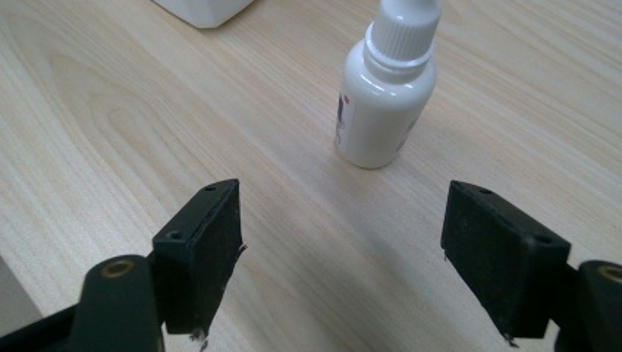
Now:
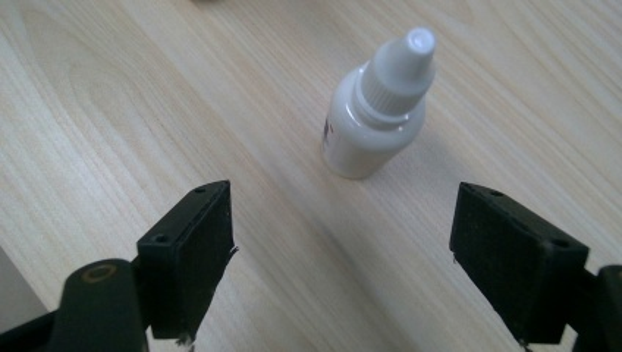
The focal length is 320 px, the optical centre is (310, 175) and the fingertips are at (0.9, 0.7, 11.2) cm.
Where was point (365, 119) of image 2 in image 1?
[378, 73]
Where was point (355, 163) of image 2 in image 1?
[372, 140]
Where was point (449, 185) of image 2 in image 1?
[473, 169]
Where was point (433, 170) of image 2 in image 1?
[453, 155]
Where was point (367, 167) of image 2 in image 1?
[386, 147]
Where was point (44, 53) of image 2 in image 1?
[67, 88]
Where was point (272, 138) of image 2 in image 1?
[286, 140]
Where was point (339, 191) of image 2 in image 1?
[360, 183]
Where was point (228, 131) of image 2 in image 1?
[241, 137]
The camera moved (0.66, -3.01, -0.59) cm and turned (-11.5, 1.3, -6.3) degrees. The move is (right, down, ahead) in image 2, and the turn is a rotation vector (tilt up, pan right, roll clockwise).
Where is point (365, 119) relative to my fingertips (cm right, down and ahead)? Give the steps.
Same point in image 1: (378, 73)
Lens distortion: small
Corrected for the turn = (378, 73) rotated by (11.5, -1.3, 6.3) degrees = (391, 6)
Parallax in y = 6 - 119 = -113 px
Pixels from centre = 6 - 175 = -169 px
Depth = (focal length * move down - pixels from centre * move ahead) / parallax = (320 * (-3.01) - (-169) * (-0.59)) / (-113) = (-963.2 - 99.71) / (-113) = -1062.91 / (-113) = 9.4 cm
Right of the camera = (x - centre x) * depth / focal length = (365 - 310) * 9.4 / 320 = 1.6 cm
Down from the camera = (y - centre y) * depth / focal length = (119 - 175) * 9.4 / 320 = -1.6 cm
Offset = (right, down, depth) - fingertips = (1.6, -1.6, 9.4) - (0.9, 0.7, 11.2) = (0.7, -2.3, -1.8) cm
Is that point where the fingertips would close? no
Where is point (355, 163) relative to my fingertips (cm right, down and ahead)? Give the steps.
Same point in image 1: (372, 140)
Lens distortion: small
Corrected for the turn = (372, 140) rotated by (11.5, -1.3, 6.3) degrees = (374, 80)
Parallax in y = 80 - 163 = -83 px
Pixels from centre = 80 - 175 = -95 px
Depth = (focal length * move down - pixels from centre * move ahead) / parallax = (320 * (-3.01) - (-95) * (-0.59)) / (-83) = (-963.2 - 56.05) / (-83) = -1019.25 / (-83) = 12.3 cm
Right of the camera = (x - centre x) * depth / focal length = (355 - 310) * 12.3 / 320 = 1.7 cm
Down from the camera = (y - centre y) * depth / focal length = (163 - 175) * 12.3 / 320 = -0.5 cm
Offset = (right, down, depth) - fingertips = (1.7, -0.5, 12.3) - (0.9, 0.7, 11.2) = (0.8, -1.2, 1.1) cm
Is that point where the fingertips would close? maybe
